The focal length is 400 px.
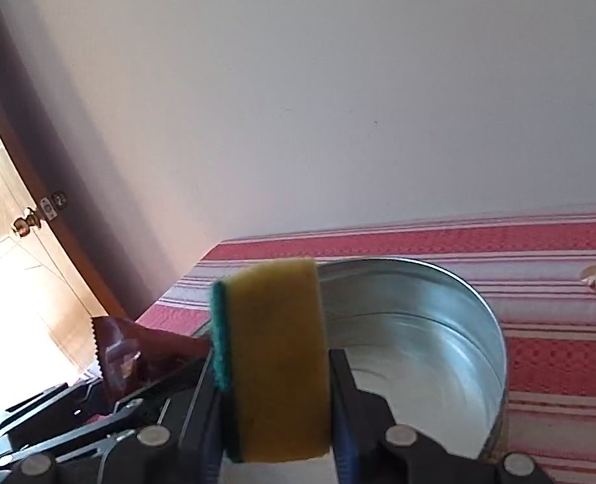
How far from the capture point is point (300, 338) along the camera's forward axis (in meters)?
0.097

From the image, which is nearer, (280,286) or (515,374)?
(280,286)

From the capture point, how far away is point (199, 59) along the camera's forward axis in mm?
508

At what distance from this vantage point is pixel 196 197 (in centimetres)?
68.1

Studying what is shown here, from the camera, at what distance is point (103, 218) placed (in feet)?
2.982

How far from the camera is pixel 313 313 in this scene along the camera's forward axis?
98 mm

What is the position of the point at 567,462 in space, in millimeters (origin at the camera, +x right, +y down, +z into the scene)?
(156, 121, 161)

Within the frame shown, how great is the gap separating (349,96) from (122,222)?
0.651 meters

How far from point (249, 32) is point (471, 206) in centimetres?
34.3

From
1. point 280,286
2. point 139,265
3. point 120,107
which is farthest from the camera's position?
point 139,265

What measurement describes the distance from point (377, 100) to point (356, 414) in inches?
15.91

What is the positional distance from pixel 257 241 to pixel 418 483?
0.596m

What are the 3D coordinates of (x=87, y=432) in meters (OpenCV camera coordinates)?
(-0.081, 0.073, 0.126)

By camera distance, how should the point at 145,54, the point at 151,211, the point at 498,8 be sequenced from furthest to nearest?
the point at 151,211 > the point at 145,54 > the point at 498,8

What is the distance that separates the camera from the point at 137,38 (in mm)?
534

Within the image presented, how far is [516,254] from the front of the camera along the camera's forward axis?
13.51 inches

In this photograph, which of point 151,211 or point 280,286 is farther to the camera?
point 151,211

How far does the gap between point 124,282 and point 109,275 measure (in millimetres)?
47

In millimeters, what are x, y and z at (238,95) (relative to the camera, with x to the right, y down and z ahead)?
(-79, -200, 515)

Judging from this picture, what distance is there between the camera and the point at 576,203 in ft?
1.199

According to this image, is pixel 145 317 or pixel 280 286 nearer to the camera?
pixel 280 286

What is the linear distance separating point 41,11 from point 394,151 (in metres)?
0.755

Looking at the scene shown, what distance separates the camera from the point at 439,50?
359mm
